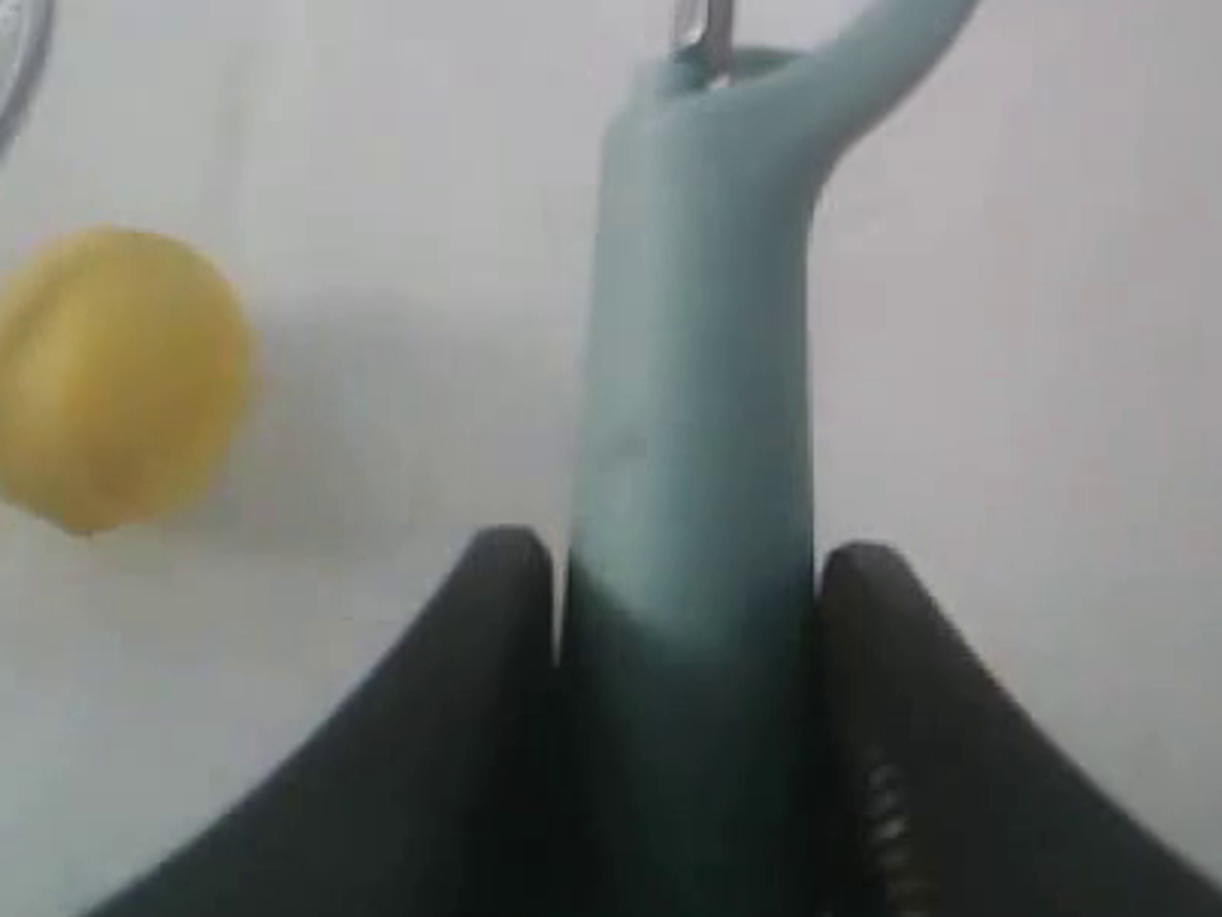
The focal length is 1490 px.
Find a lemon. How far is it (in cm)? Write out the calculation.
Location: (110, 346)
Opposite edges: (40, 516), (177, 242)
Size in pixels = sqrt((177 - 40)**2 + (516 - 242)**2) = 306 px
Real size ~ 6.4 cm
Distance = focal length * real size / size in pixels = 1490 * 6.4 / 306 = 31.2 cm
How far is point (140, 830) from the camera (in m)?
0.33
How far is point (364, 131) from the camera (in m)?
0.41
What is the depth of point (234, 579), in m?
0.35
